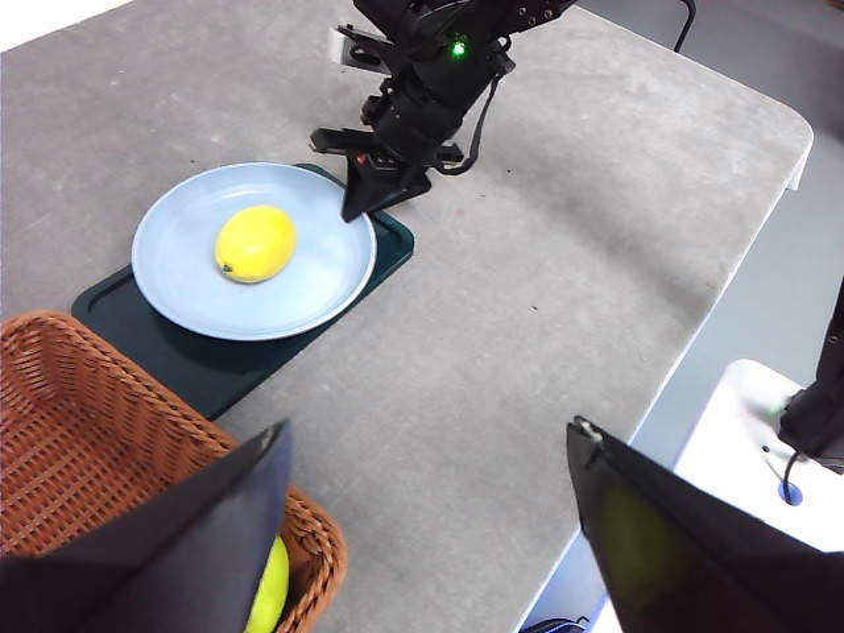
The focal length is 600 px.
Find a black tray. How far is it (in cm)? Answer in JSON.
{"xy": [199, 363], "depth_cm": 47.0}
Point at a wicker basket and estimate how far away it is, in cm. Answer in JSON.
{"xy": [79, 422], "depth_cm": 43.0}
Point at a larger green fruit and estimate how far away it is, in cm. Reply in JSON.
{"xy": [271, 586], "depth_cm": 5.8}
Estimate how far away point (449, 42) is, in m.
0.42
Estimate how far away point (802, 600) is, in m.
0.05
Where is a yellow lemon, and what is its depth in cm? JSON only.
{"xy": [257, 243], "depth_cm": 49.2}
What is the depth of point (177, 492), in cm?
7.8
